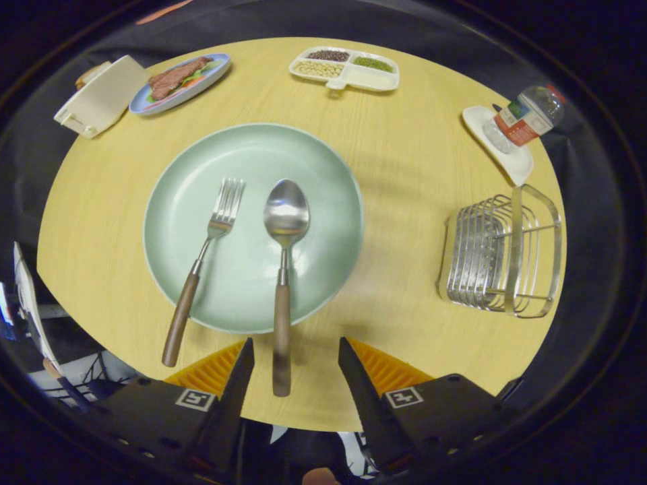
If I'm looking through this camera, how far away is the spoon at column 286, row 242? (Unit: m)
0.183
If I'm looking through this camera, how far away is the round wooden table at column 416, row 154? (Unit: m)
0.213
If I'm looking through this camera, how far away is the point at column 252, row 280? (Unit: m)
0.182
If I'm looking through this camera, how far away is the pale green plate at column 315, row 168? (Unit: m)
0.191
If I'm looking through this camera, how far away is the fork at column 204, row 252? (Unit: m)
0.172
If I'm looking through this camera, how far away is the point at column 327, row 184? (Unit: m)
0.190
